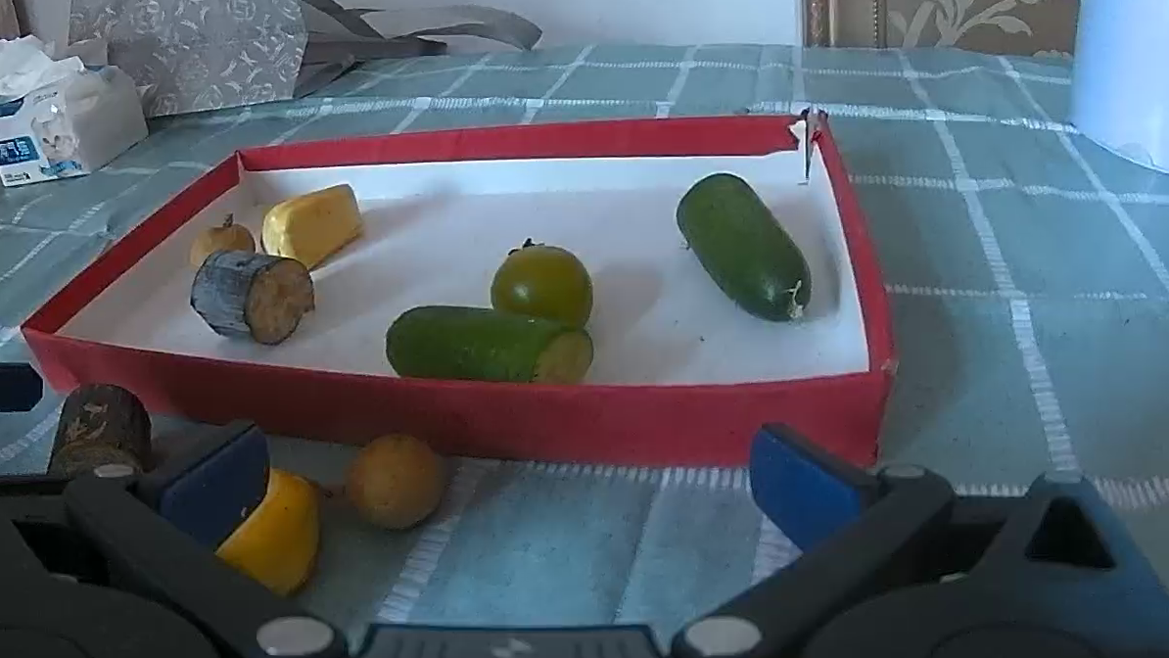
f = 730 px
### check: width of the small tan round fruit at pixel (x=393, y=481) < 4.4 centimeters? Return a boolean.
true

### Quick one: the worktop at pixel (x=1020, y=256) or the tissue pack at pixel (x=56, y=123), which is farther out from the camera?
the tissue pack

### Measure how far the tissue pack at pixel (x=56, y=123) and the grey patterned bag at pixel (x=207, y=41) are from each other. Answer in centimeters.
about 15.7 centimeters

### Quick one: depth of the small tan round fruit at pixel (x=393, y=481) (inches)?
about 7.2 inches

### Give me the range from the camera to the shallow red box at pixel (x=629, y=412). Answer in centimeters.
about 18.5 centimeters

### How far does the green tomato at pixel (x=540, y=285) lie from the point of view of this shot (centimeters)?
about 24.5 centimeters

